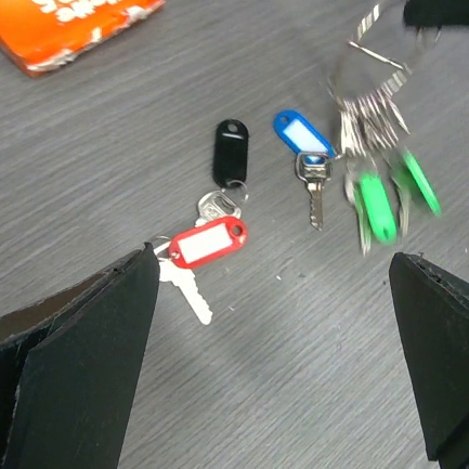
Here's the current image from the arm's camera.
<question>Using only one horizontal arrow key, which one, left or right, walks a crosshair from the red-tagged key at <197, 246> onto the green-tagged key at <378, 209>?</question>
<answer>Right.</answer>
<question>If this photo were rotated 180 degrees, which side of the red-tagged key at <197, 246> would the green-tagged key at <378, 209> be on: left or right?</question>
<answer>Left.</answer>
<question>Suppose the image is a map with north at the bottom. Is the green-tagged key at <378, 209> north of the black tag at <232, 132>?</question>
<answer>Yes.</answer>
